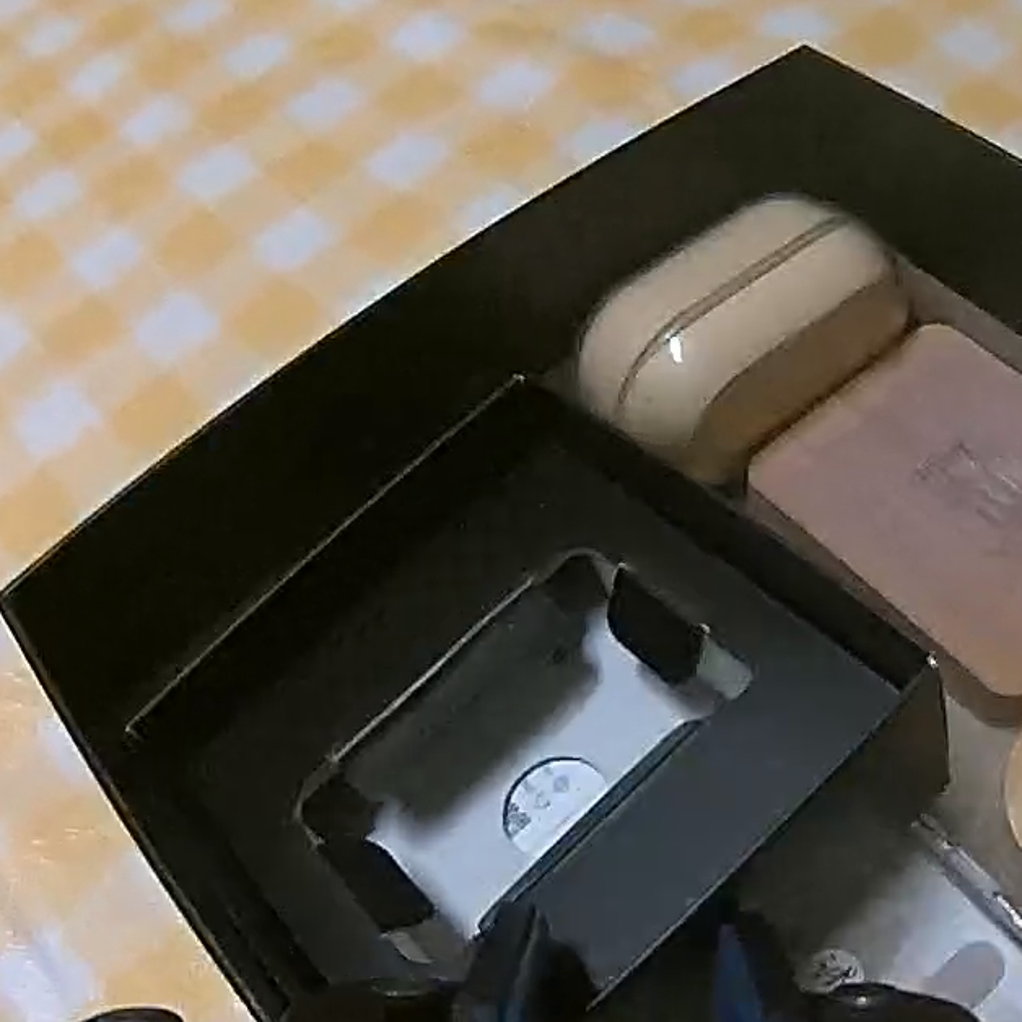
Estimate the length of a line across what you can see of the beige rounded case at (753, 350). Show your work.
Physical span ≈ 4.2 cm
Edges: (674, 253), (805, 412)
Span in the image = √((805 - 674)² + (412 - 253)²) = 206 px
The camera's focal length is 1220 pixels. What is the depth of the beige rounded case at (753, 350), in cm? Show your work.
Distance from the camera = focal length · physical span / span in the image = 1220 · 4.2 / 206 = 24.9 cm
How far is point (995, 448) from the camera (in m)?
0.238
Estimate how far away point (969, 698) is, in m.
0.225
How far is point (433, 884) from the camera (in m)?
0.195
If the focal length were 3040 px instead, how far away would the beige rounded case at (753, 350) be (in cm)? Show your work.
Distance from the camera = focal length · physical span / span in the image = 3040 · 4.2 / 206 = 62.0 cm
